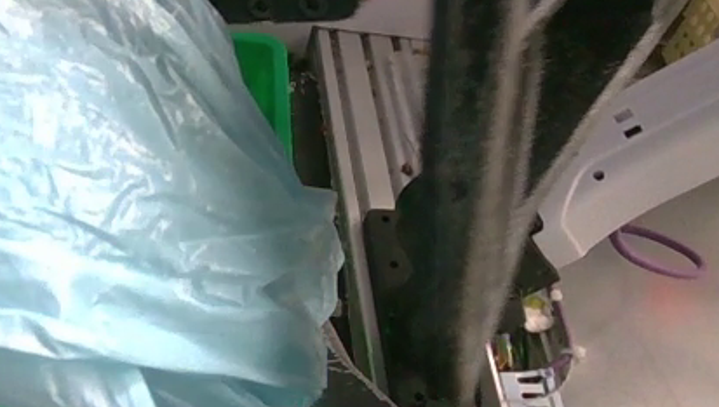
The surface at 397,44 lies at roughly 70.5 cm from the camera.
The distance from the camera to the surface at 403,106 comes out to 65.3 cm.
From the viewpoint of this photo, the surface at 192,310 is 8.0 cm away.
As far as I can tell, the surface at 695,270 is 62.1 cm from the camera.
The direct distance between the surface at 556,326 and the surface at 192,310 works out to 49.3 cm.
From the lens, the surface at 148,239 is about 7.8 cm away.
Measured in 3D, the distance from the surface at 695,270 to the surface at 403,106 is 27.2 cm.
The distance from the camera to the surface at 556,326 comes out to 54.1 cm.
